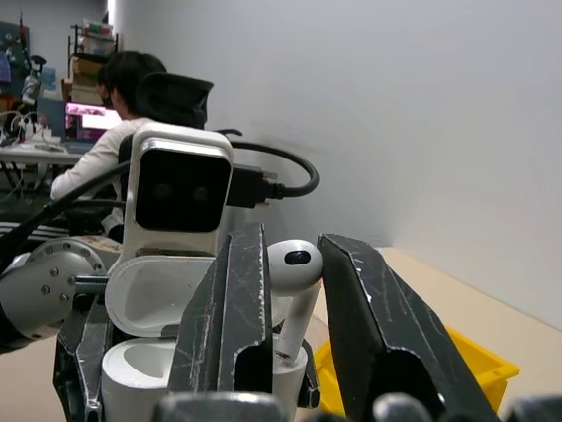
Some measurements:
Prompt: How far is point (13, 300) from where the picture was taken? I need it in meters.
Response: 0.221 meters.

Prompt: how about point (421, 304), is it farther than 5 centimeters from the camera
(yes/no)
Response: Yes.

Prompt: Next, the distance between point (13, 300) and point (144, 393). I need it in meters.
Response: 0.172 meters.

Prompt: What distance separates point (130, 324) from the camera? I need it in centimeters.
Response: 12.9 centimeters.

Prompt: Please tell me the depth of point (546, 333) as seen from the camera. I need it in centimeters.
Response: 63.2 centimeters.

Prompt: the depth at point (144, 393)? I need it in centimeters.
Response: 10.0 centimeters.

